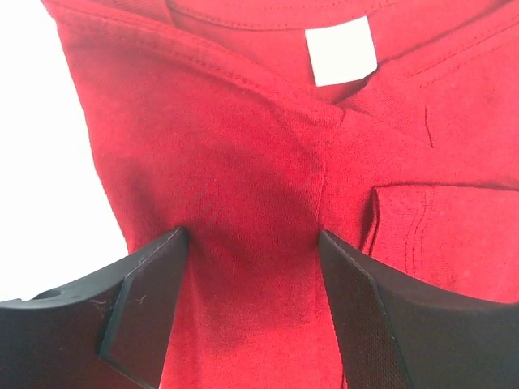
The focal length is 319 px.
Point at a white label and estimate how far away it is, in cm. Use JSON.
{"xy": [341, 53], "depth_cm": 13.6}
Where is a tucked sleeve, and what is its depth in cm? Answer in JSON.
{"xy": [442, 234], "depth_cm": 15.4}
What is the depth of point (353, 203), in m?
0.146
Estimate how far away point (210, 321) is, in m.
0.152
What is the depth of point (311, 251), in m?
0.150
